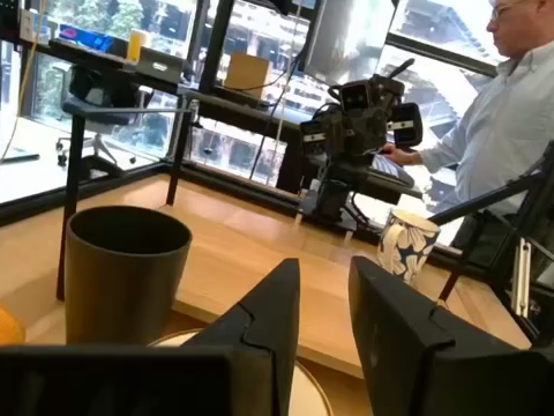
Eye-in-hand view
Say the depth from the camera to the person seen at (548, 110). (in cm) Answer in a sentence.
I'd estimate 78.3 cm.

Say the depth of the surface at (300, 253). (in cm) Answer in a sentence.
I'd estimate 50.8 cm.

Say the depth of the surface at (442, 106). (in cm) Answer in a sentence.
I'd estimate 308.7 cm.

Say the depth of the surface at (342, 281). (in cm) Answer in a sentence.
I'd estimate 46.2 cm.

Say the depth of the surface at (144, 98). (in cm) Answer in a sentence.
I'd estimate 237.9 cm.

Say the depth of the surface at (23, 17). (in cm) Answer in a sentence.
I'd estimate 193.9 cm.

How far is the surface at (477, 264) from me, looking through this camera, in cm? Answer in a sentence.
It's roughly 76.8 cm from the lens.

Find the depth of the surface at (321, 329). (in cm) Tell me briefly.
About 35.1 cm.

